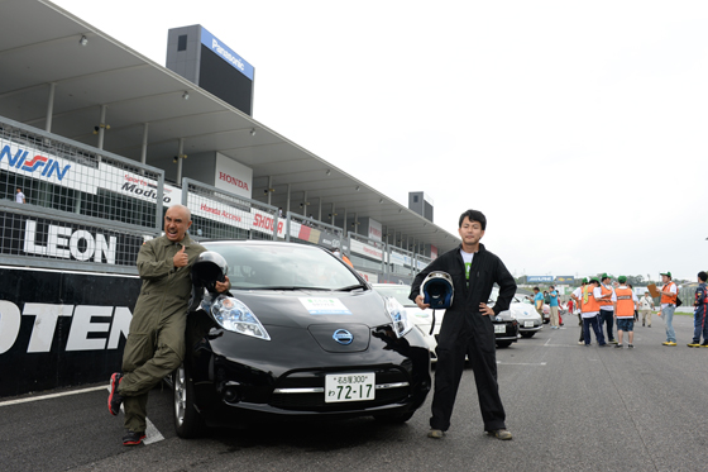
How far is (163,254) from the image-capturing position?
12.8 feet

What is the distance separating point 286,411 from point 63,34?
506 inches

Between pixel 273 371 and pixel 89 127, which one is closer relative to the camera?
pixel 273 371

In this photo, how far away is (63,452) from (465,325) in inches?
107

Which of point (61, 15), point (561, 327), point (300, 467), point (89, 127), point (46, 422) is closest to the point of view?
point (300, 467)

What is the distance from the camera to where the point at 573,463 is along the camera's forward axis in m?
3.31

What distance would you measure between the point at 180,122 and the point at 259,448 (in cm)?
1728

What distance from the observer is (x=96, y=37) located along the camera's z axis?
517 inches

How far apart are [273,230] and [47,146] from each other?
201 inches

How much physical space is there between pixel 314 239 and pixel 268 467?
9955mm

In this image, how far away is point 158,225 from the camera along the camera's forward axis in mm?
7430

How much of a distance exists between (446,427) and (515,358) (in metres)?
6.48

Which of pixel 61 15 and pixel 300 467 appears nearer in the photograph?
pixel 300 467

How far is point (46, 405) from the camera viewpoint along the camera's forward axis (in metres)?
4.79

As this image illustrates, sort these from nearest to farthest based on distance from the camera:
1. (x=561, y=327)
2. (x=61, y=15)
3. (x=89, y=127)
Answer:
(x=61, y=15) < (x=89, y=127) < (x=561, y=327)

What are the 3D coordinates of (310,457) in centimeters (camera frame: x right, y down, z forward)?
(-26, 132, 335)

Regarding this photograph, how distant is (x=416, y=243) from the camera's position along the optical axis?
50.9 metres

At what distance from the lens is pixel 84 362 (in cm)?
580

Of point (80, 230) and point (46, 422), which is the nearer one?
point (46, 422)

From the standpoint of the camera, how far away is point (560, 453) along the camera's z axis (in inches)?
140

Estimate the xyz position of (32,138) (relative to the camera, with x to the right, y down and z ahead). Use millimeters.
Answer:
(-3333, -1009, 5863)

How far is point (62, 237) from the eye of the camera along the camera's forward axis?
241 inches

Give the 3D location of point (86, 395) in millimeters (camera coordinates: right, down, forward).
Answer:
(-2504, 1493, 5302)
